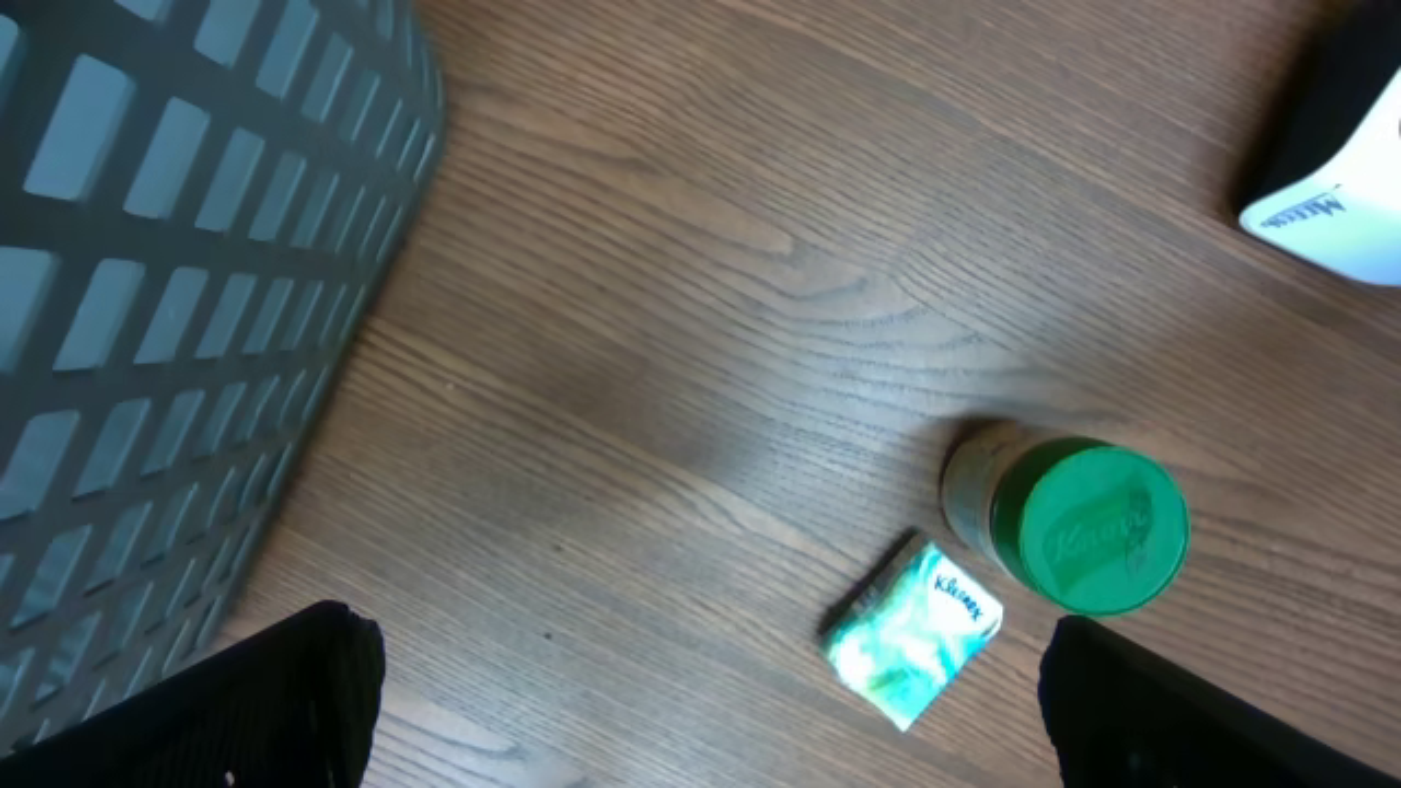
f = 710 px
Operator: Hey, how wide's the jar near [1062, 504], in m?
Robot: about 0.060 metres
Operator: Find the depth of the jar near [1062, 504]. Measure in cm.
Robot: about 26.3 centimetres
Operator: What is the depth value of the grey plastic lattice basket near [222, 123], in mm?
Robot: about 161 millimetres
